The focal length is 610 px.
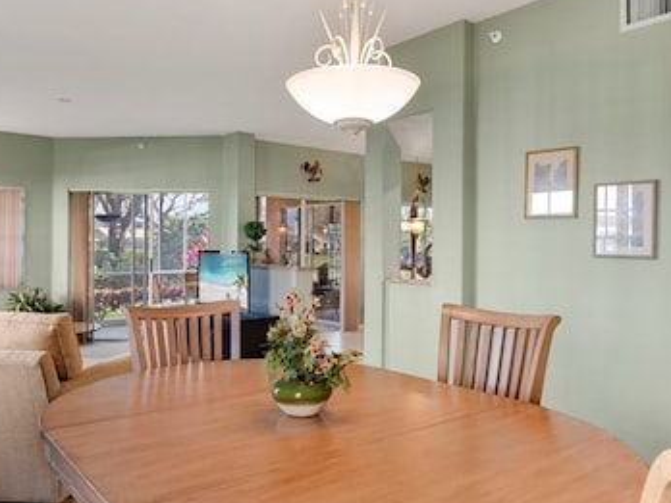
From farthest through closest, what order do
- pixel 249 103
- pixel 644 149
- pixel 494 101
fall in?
pixel 249 103 > pixel 494 101 > pixel 644 149

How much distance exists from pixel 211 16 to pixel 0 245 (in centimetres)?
538

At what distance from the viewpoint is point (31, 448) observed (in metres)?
2.91

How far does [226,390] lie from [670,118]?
2.32m

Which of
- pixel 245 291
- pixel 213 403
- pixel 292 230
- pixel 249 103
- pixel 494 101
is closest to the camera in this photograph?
pixel 213 403

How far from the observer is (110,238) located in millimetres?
8521

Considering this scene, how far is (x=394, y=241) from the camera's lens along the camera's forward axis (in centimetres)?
431

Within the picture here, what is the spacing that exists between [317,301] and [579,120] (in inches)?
83.0

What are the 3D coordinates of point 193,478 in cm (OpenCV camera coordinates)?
(-30, 48, 132)

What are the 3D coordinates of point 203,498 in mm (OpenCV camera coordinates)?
(-259, 484, 1225)

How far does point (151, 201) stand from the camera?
8.61 m

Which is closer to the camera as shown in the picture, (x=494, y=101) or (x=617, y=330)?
(x=617, y=330)

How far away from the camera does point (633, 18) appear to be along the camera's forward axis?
2.94 m

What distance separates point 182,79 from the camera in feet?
16.8

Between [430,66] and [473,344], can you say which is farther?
[430,66]

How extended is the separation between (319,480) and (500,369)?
1097mm

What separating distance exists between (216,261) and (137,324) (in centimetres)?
466

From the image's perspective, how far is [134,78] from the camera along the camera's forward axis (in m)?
5.06

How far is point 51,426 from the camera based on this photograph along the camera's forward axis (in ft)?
5.45

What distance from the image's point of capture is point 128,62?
462cm

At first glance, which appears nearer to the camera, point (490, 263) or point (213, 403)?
point (213, 403)

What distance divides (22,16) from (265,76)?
1843 mm

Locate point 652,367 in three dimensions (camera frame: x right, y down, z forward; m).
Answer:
(1.49, 0.54, 2.89)
